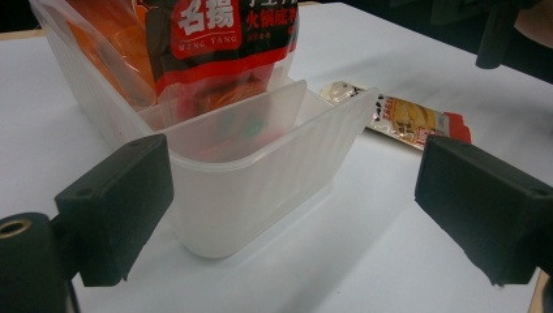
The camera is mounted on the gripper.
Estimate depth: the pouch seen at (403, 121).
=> ~290 mm.
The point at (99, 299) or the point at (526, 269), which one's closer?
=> The point at (526, 269).
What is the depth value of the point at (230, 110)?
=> ~178 mm.
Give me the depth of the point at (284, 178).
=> ~143 mm.
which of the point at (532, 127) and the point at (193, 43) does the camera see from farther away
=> The point at (532, 127).
